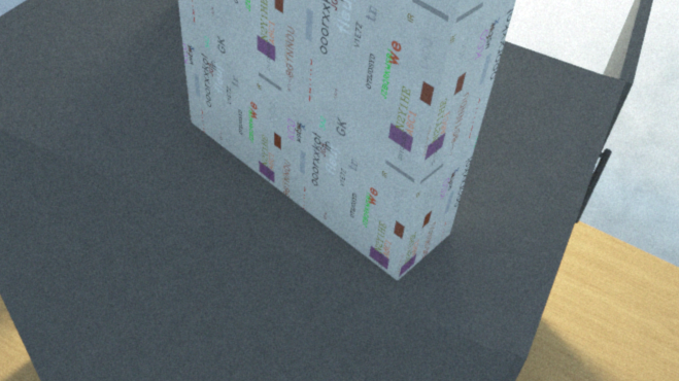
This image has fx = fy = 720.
please estimate depth for the spot at pixel (586, 331)
(Unit: meters) Answer in a sentence. Answer: That's 1.223 m.
Need to know if the spot at pixel (161, 77) is further from the camera than the spot at pixel (206, 25). Yes or no? Answer: Yes
What's the z-distance of the spot at pixel (523, 262) from the camera? (Unit: meters) Tell me briefly. Answer: 0.485 m or so.
i need the depth for the spot at pixel (203, 19)
(Unit: meters) Tell me briefly. Answer: Maybe 0.468 m.
